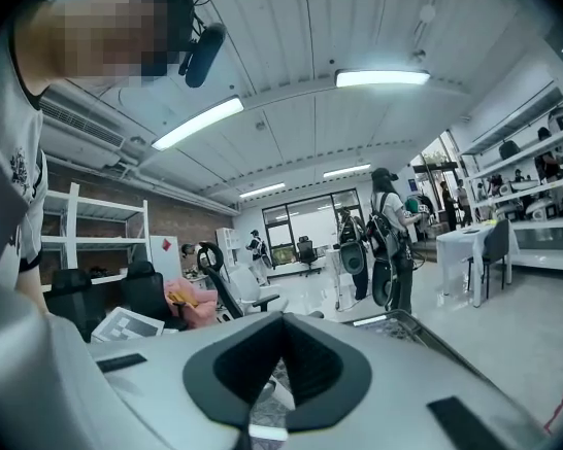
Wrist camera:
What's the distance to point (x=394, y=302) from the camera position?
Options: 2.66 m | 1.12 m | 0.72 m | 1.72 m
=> 1.12 m
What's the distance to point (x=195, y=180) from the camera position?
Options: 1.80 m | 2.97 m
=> 2.97 m
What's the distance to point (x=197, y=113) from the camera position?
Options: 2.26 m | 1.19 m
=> 1.19 m
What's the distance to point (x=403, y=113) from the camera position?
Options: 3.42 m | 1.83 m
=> 1.83 m
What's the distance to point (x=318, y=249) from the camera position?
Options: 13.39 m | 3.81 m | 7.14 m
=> 3.81 m
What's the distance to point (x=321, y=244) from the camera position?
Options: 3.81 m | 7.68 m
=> 3.81 m
